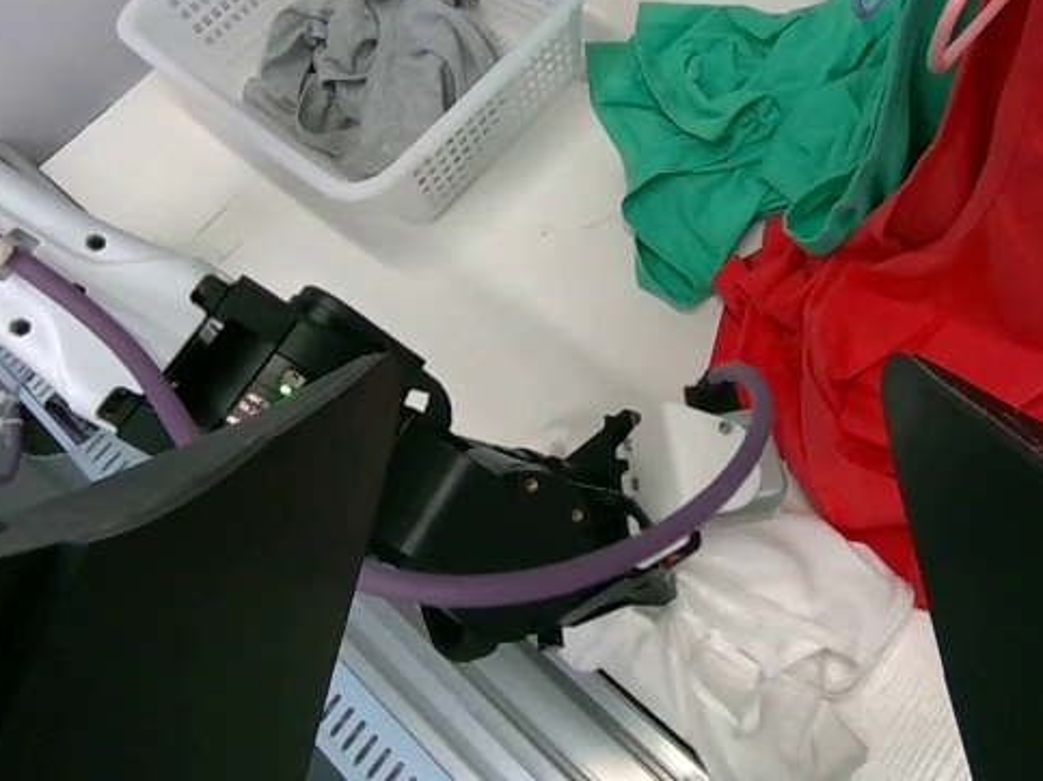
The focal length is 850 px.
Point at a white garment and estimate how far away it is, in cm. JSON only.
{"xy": [754, 663], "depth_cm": 45.9}
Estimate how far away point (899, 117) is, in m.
0.385
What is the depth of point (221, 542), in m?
0.089
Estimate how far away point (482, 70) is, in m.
0.669
